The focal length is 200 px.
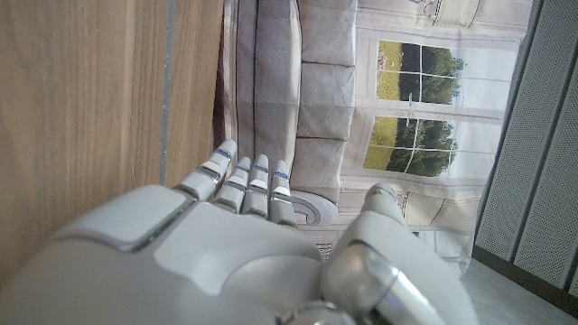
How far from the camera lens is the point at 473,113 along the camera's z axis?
57.7 centimetres

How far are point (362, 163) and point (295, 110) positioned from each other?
0.824 feet

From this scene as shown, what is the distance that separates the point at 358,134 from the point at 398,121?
111 millimetres

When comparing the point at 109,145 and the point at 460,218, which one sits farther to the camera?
the point at 460,218

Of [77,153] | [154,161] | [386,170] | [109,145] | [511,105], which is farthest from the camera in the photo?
[511,105]

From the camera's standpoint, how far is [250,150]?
0.57m

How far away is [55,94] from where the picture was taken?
0.14 m

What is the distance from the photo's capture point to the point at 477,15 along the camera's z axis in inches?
21.90

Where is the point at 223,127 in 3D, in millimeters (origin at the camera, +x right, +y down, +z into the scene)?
(-187, -106, 549)

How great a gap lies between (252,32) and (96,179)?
1.548 ft

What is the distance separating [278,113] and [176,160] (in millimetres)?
281

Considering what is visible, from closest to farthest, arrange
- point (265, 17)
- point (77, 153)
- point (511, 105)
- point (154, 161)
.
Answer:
1. point (77, 153)
2. point (154, 161)
3. point (265, 17)
4. point (511, 105)

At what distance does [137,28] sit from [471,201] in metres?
0.90

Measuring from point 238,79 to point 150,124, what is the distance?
1.015 feet

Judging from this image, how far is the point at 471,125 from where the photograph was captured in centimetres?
58.3

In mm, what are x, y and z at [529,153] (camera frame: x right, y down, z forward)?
(1240, -75, 1047)

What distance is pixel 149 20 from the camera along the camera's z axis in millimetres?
233

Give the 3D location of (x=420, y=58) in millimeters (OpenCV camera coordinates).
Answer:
(355, -284, 554)

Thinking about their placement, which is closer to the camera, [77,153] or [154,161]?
[77,153]

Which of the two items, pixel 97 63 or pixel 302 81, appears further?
pixel 302 81

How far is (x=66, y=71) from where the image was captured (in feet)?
0.49

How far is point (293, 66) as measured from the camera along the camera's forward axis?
51.7cm

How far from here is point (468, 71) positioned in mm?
566
